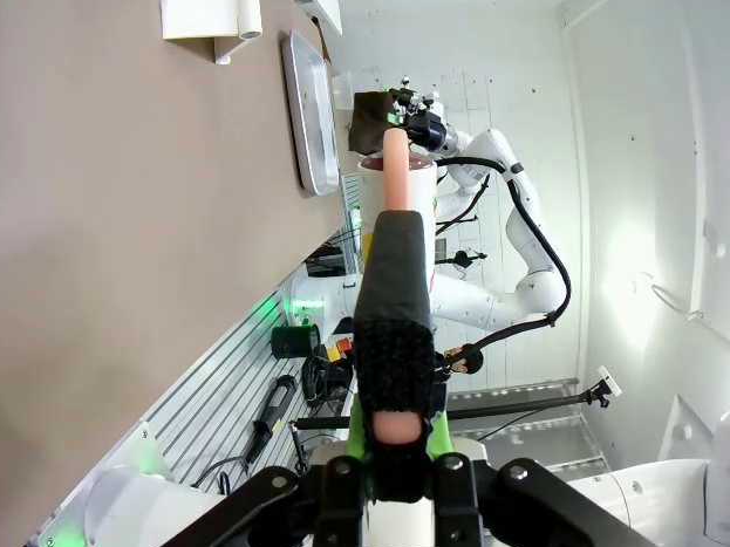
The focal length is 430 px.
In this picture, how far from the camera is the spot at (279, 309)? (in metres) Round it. around 1.05 metres
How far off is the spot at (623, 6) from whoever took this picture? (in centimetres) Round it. around 230 centimetres
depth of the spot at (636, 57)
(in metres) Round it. around 2.34 metres
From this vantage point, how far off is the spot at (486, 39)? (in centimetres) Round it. around 354 centimetres
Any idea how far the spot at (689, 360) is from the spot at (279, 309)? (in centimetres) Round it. around 262 centimetres
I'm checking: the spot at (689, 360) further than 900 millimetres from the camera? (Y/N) Y
